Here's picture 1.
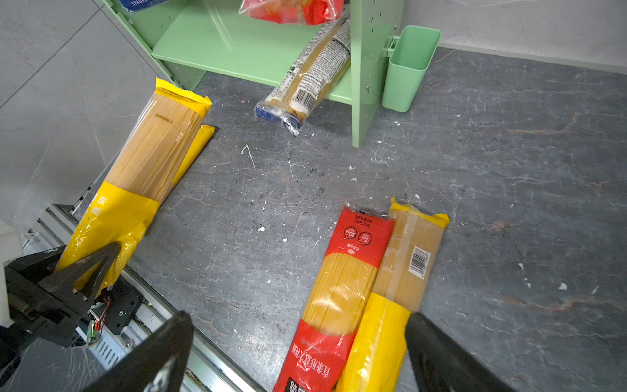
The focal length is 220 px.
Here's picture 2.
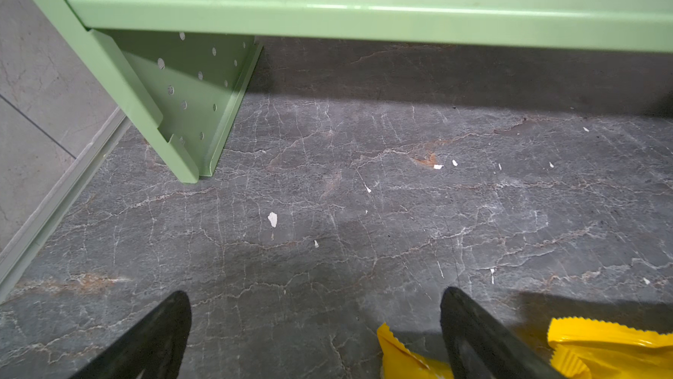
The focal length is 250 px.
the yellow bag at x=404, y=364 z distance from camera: 11.5 cm
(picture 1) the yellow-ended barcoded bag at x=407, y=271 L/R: Right
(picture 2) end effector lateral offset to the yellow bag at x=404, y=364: Right 4.0 cm
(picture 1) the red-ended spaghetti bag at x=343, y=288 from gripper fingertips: 25.0 cm
